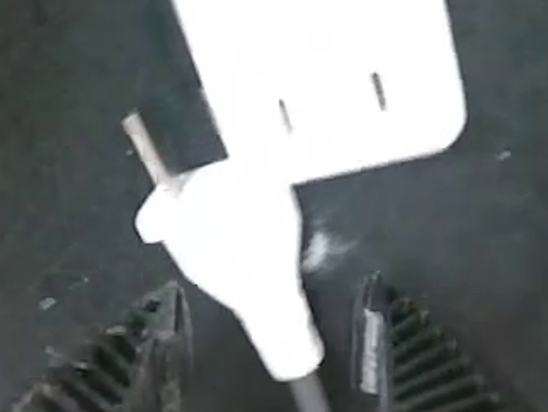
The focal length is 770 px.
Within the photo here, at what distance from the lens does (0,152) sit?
0.127 meters

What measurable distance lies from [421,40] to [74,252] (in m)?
0.069

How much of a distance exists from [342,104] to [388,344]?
0.115 feet

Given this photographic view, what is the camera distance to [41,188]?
5.09 inches

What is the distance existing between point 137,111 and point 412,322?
5.3 cm

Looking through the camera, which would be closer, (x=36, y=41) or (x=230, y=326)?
(x=36, y=41)

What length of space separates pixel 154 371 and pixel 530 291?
0.205 feet

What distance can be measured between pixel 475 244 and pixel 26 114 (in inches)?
2.95

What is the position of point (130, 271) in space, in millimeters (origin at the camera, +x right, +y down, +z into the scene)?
(-25, 12, 136)

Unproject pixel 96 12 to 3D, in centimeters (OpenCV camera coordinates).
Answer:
(-2.6, -2.8, 11.3)

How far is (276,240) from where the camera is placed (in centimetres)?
12.4

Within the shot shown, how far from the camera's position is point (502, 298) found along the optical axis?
130 mm

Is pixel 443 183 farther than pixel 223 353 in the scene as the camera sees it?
No

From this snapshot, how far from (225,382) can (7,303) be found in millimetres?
43

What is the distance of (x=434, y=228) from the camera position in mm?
125

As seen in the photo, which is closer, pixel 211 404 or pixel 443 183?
pixel 443 183

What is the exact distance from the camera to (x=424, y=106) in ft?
0.368

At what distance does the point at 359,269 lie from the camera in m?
0.130

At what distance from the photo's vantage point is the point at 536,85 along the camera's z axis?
11.1cm

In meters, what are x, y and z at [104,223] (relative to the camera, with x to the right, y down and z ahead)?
(-0.029, 0.003, 0.131)

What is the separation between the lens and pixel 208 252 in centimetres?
12.4
